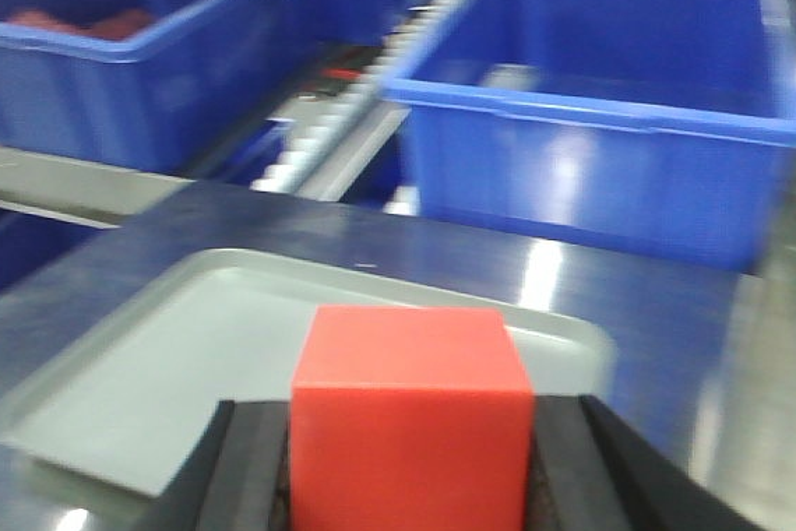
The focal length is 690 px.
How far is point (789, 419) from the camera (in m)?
0.47
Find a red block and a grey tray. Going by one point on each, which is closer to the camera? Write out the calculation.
Red block: pixel (409, 471), depth ≈ 10.0 cm
Grey tray: pixel (152, 352), depth ≈ 49.3 cm
Compare the depths: 10.0 < 49.3
Closer: red block
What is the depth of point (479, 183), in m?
0.64
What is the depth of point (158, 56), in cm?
68.0
